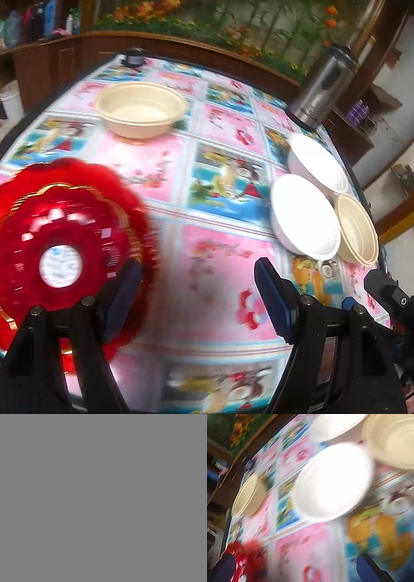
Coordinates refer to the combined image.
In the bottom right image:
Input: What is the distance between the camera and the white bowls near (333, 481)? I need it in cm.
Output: I'd estimate 26.1cm.
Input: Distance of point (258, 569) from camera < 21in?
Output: Yes.
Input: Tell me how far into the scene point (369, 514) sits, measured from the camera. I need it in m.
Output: It's roughly 0.186m from the lens.
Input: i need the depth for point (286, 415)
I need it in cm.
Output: The depth is 117.9cm.
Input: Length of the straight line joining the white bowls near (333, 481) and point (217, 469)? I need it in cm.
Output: Roughly 173.1cm.
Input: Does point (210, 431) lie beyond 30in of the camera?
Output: Yes.
